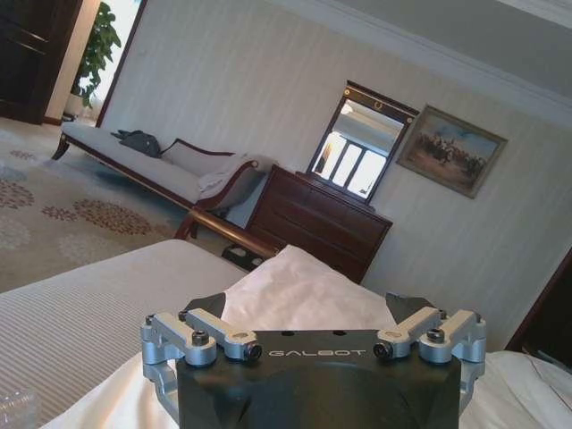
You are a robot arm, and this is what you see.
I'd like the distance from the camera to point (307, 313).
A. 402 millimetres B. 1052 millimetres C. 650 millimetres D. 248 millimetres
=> B
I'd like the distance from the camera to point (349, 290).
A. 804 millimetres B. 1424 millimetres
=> B
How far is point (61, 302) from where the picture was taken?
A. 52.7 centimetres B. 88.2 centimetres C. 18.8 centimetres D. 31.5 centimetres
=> B
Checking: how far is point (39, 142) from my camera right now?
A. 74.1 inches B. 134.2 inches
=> B
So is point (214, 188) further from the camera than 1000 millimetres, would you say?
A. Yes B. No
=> A
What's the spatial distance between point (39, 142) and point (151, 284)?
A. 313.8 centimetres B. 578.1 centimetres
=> A
